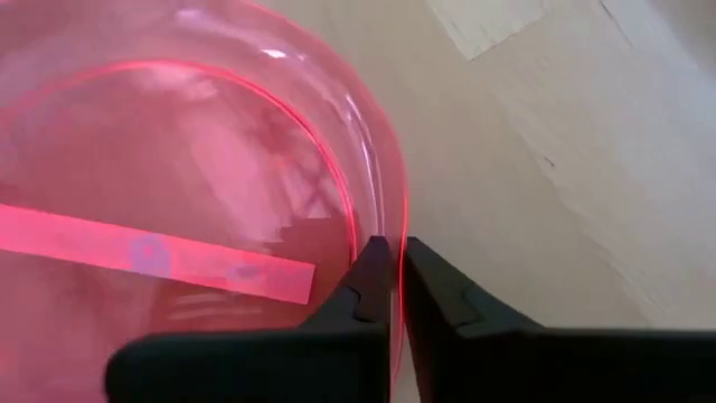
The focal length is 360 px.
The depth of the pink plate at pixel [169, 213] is 4.4 inches.
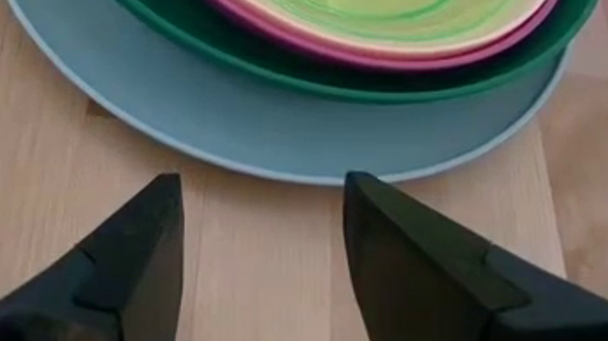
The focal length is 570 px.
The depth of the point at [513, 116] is 9.2 inches.
